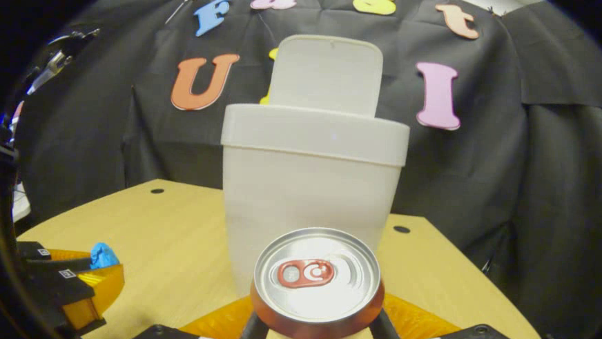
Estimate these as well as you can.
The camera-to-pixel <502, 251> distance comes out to 57 cm.
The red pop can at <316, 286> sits 9 cm from the camera.
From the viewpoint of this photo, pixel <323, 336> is 7 cm away.
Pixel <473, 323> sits 18 cm from the camera.
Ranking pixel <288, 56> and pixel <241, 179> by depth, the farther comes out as pixel <288, 56>.
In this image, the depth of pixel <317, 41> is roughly 35 cm.
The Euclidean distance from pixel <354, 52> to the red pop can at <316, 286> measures 41 cm.
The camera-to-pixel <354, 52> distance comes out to 34 cm.
